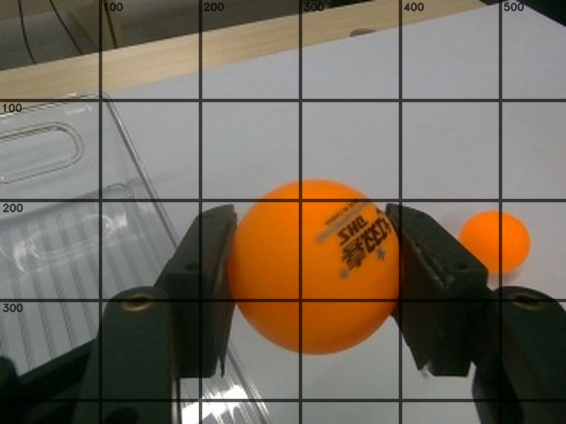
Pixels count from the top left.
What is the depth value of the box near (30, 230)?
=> 23.1 cm from the camera.
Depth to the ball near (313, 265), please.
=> It's about 6.5 cm away.
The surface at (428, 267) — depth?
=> 7.1 cm from the camera.
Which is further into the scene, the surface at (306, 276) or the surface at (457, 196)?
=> The surface at (457, 196) is further.
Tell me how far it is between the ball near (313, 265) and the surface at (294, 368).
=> Looks like 15.6 cm.
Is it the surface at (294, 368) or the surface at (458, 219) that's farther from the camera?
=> The surface at (458, 219) lies farther out.
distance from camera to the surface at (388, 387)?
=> About 20.2 cm.
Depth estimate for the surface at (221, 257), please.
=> Maybe 7.8 cm.
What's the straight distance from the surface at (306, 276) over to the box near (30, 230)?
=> I get 23.0 cm.
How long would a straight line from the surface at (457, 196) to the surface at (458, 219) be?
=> roughly 2.3 cm
